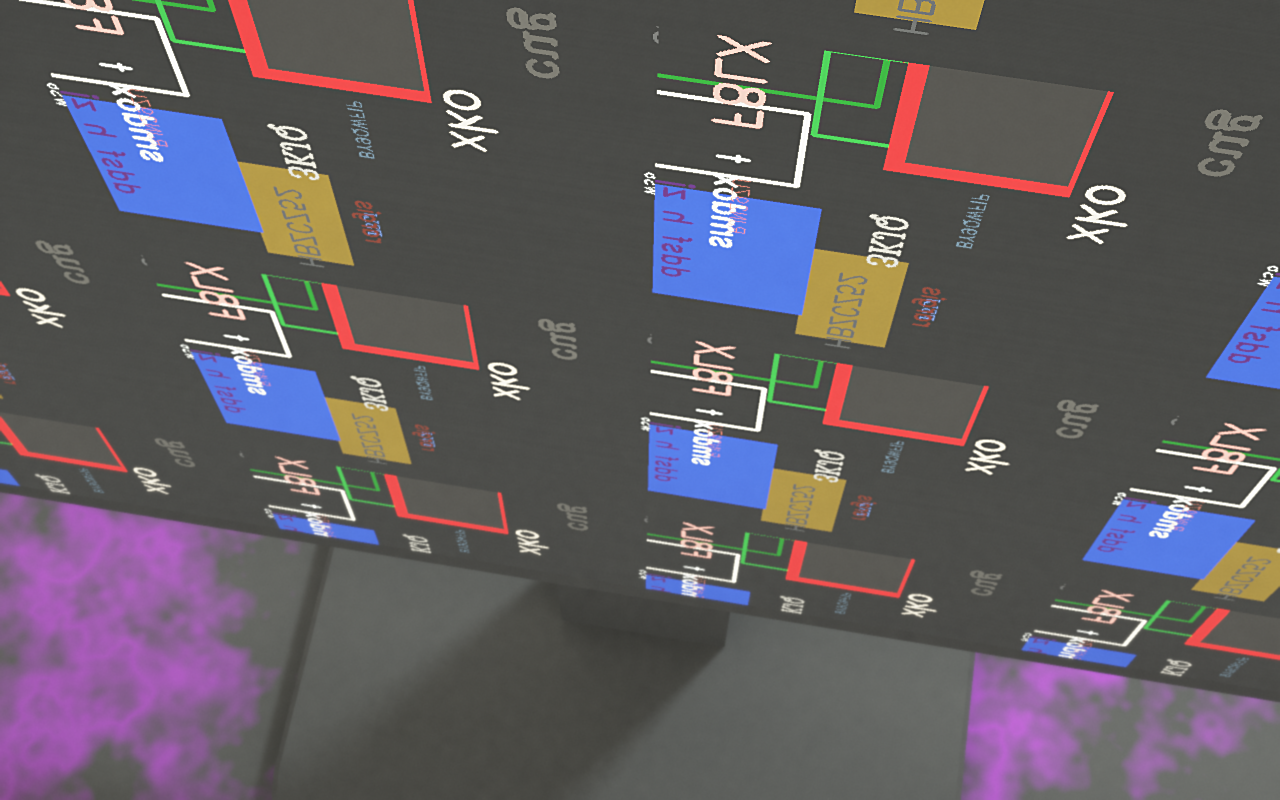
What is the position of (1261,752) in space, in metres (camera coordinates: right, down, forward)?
(0.205, 0.116, 0.618)

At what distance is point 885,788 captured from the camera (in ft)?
1.98

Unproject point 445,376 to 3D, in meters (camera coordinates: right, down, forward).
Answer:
(-0.045, -0.005, 0.429)

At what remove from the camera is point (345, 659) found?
619mm

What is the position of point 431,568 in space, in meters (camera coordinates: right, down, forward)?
(-0.070, 0.057, 0.632)

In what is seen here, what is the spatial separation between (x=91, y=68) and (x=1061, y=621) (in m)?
0.30

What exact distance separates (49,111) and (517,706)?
31.4 cm

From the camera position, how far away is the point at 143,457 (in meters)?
0.52

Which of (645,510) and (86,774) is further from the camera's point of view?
(86,774)

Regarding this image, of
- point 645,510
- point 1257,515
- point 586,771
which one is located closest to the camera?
point 1257,515

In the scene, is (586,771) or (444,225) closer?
(444,225)

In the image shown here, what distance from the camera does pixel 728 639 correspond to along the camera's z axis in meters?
0.62

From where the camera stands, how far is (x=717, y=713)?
0.61 m

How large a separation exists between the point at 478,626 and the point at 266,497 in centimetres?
11.8

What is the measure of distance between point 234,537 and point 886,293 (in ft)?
1.15

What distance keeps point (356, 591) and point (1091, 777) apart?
0.25 meters

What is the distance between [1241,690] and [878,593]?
0.12 meters

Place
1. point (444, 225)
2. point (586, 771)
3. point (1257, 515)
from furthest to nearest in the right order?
1. point (586, 771)
2. point (1257, 515)
3. point (444, 225)

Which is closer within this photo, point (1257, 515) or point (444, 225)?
point (444, 225)

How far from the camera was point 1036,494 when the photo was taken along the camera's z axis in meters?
0.43

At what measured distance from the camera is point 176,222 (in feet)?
1.25

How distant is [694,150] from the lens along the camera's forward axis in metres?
0.32

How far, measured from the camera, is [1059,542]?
1.503 feet
